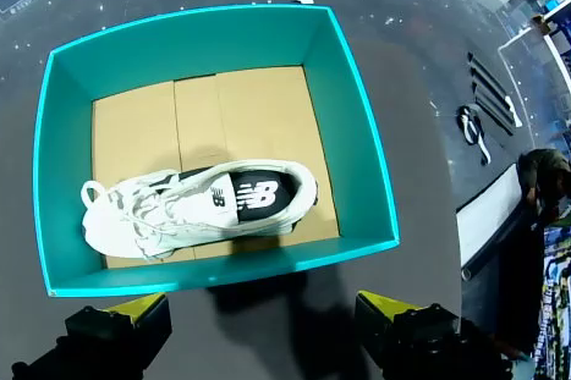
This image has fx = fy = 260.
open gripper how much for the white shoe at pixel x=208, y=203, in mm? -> about 79 mm
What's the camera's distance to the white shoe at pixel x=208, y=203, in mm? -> about 259 mm
